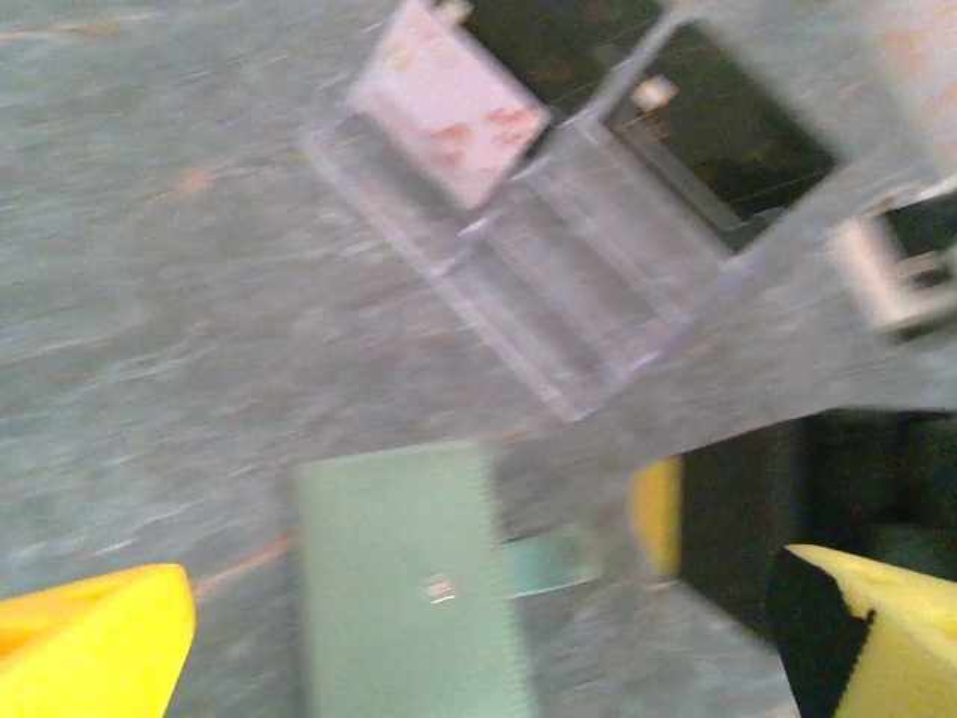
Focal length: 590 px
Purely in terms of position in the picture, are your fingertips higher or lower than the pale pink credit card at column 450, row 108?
lower
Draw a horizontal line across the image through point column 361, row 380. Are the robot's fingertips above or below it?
below
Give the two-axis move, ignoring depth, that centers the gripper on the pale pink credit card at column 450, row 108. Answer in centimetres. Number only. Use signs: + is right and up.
[-1.4, 5.9]
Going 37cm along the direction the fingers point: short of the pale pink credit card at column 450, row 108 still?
no
